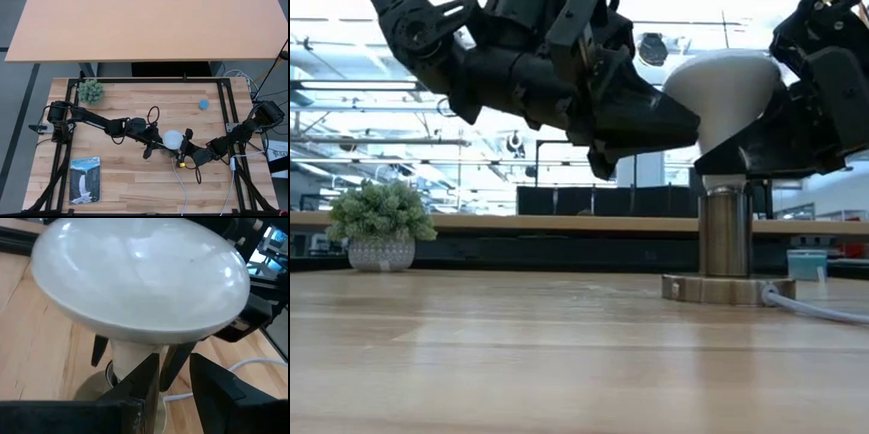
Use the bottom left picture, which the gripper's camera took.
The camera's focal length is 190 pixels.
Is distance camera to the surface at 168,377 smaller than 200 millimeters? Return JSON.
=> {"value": true}
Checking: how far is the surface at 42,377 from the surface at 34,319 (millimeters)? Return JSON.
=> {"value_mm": 95}
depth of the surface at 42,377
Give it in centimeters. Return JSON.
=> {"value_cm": 21.9}
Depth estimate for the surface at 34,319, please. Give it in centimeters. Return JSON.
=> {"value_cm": 27.7}
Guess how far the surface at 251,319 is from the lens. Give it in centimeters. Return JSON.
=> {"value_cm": 15.0}
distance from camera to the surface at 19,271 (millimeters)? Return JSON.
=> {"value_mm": 350}
